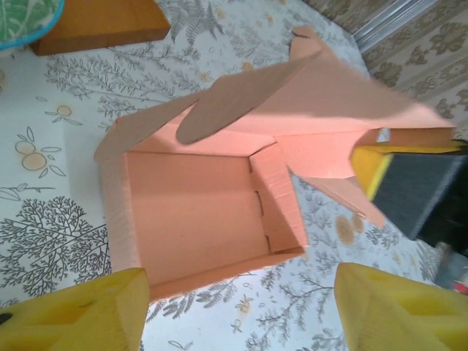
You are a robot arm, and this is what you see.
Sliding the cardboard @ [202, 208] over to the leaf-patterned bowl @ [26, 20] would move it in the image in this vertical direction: up.
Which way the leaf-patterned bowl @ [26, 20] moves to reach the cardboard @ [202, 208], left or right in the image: right.
